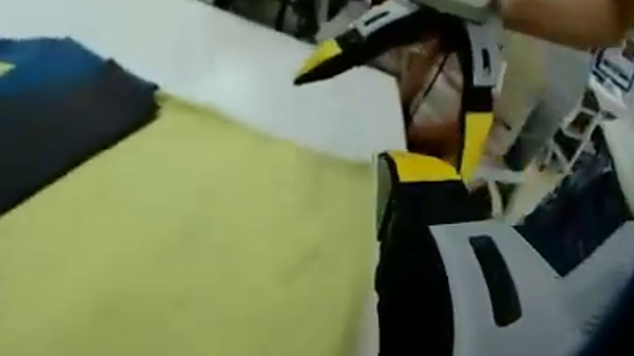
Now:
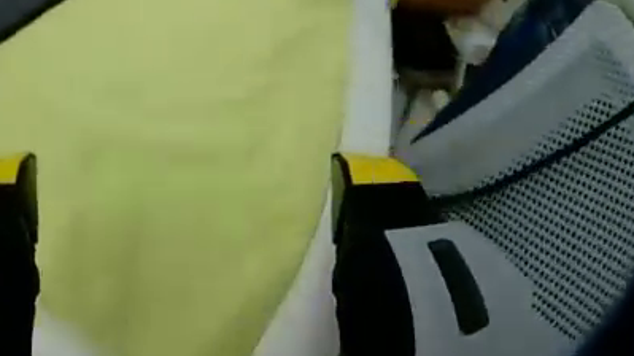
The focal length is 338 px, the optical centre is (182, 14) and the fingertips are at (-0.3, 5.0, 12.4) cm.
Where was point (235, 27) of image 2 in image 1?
[250, 240]
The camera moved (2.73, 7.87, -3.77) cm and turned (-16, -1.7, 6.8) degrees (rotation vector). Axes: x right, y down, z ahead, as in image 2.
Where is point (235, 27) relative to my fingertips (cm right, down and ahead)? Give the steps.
Same point in image 1: (250, 240)
Lens distortion: too large to triangulate
Depth ≈ 26.4 cm
Right of the camera = (x - centre x) * depth / focal length = (235 - 182) * 26.4 / 338 = 4.1 cm
Down from the camera = (y - centre y) * depth / focal length = (27 - 14) * 26.4 / 338 = 1.0 cm
Offset = (right, down, depth) - fingertips = (4.1, 1.0, 26.4) - (-0.3, 5.0, 12.4) = (4.4, -4.0, 14.0) cm
Between the fingers? no
